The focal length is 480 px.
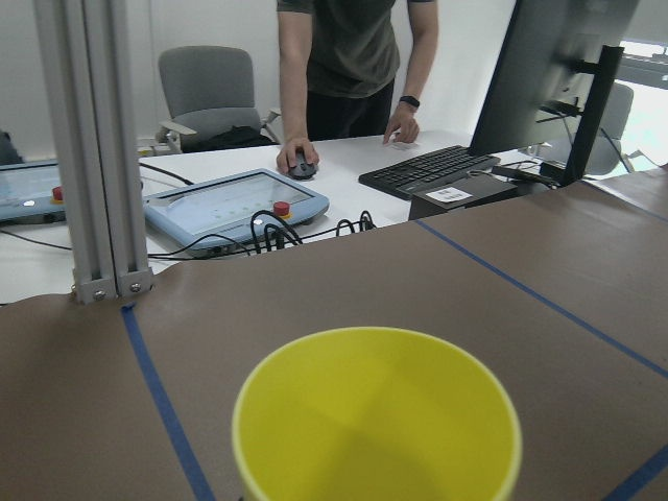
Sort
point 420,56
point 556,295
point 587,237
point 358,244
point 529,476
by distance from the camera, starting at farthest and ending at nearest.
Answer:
point 420,56 → point 587,237 → point 358,244 → point 556,295 → point 529,476

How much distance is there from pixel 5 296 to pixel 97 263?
10.84 inches

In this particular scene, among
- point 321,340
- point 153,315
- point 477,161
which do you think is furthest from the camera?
point 477,161

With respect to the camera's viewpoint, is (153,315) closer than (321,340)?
No

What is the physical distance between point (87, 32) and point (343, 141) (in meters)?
1.038

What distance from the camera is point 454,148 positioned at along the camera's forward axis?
133.2 cm

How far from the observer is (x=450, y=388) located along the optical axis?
13.8cm

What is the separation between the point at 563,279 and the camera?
1.908ft

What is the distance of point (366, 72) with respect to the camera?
136.7 centimetres

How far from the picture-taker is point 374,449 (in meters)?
0.149

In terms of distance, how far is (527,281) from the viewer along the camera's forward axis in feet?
1.867

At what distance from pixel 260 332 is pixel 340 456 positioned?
0.305m

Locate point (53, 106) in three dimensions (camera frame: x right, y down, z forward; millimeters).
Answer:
(-215, -112, 370)

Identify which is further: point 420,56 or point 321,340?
point 420,56

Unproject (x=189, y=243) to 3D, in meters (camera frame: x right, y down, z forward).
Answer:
(-0.214, -0.013, 0.719)

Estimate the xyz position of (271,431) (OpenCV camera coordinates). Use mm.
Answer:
(-17, 50, 135)

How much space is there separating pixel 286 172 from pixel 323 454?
97.5 cm

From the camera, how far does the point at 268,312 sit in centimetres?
47.1

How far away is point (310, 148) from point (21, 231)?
59.9 centimetres

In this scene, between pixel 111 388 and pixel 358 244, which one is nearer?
pixel 111 388

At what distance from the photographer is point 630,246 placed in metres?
0.679

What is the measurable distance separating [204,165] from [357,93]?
1.820 feet

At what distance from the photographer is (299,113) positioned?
3.803ft
